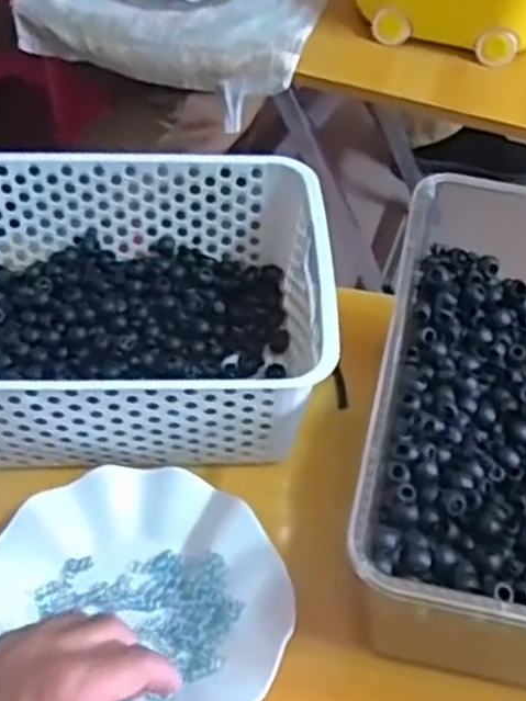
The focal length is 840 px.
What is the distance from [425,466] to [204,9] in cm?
63.9

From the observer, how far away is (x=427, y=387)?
1.722ft

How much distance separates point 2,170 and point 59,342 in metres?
0.128

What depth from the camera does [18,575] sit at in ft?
1.657

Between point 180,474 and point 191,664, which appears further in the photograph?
point 180,474

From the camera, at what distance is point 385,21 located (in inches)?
35.74

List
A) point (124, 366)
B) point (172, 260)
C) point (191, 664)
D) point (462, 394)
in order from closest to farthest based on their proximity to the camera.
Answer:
point (191, 664)
point (462, 394)
point (124, 366)
point (172, 260)

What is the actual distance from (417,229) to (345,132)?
106.2 cm

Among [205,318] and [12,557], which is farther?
[205,318]

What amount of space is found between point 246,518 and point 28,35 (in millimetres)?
650

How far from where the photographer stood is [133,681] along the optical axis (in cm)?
38.9

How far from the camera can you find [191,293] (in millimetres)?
636

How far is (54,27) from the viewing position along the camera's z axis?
0.921m

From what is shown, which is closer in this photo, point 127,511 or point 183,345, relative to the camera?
point 127,511

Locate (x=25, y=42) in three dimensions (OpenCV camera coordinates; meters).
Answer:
(-0.256, -0.333, 0.941)

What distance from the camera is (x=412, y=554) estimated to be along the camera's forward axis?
1.421 ft

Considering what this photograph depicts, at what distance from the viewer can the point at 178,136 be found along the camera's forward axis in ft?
3.512

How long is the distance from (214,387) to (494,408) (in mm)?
183

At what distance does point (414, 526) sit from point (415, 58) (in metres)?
0.610

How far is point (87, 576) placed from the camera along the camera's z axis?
1.689ft

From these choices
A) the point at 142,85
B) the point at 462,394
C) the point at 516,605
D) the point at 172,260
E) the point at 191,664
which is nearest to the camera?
the point at 516,605

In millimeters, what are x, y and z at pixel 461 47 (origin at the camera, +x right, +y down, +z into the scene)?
(209, -318, 902)

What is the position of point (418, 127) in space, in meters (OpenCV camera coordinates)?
(0.263, -0.374, 1.439)
